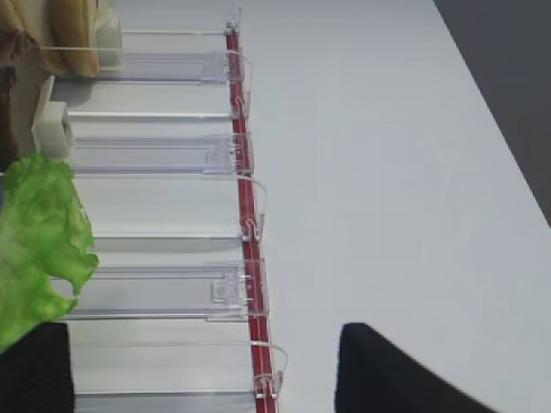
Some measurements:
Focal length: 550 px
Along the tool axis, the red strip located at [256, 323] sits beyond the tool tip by 17.2 centimeters.
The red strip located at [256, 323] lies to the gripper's right.
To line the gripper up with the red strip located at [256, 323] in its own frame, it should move 2.9 centimeters to the right and 9.5 centimeters down.
